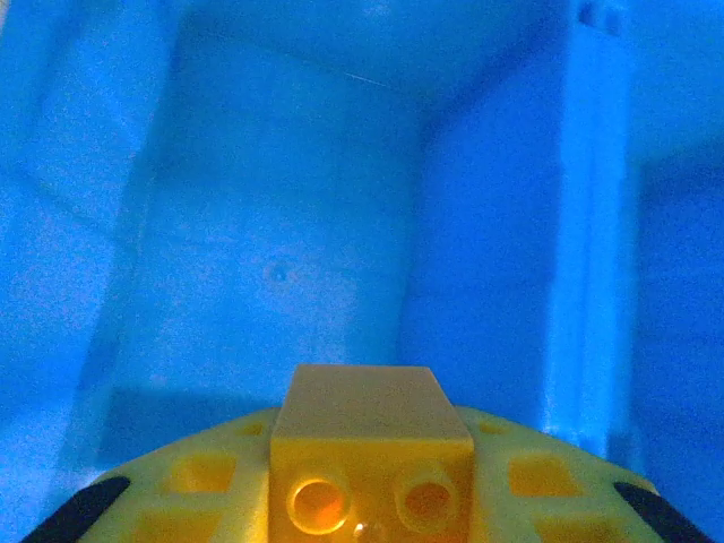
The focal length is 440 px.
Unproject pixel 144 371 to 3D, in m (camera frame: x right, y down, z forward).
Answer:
(-0.093, 0.043, 0.188)

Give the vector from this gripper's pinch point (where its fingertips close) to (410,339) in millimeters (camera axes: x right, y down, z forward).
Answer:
(21, -2, 114)

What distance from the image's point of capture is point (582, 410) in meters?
0.120

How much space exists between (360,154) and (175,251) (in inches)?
3.95

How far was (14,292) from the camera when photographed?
0.112 metres

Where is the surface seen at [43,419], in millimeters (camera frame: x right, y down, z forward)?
(-99, 46, 135)

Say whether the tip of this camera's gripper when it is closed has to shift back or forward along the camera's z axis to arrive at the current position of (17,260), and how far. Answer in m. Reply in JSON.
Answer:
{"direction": "forward", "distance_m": 0.019}

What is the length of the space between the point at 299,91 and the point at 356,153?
1.63 inches

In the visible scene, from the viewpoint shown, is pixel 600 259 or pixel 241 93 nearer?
pixel 600 259

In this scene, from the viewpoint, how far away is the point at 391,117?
0.229m

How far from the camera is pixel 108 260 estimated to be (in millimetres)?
165

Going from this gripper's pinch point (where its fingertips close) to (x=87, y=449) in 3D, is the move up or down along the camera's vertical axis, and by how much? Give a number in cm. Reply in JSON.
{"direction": "down", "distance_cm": 3.5}

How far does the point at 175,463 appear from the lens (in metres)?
0.066

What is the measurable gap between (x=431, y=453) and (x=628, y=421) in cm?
23.3

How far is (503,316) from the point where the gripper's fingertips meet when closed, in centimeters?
7.0

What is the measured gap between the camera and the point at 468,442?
6.7 centimetres

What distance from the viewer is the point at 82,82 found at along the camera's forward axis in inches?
5.08

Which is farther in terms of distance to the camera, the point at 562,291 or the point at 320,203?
the point at 320,203

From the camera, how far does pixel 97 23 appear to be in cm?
13.3

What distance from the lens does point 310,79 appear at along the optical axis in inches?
8.63

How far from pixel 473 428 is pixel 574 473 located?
1.9cm

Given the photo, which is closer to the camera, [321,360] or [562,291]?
[562,291]

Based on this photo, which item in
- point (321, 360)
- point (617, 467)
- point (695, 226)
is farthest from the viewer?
point (695, 226)

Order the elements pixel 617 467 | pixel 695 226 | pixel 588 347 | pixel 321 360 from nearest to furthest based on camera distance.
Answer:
pixel 617 467
pixel 588 347
pixel 321 360
pixel 695 226

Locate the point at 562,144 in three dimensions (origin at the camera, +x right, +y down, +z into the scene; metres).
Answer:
(0.059, -0.037, 0.129)

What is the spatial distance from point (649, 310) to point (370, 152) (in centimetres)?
17.9

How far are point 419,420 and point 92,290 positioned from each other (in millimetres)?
135
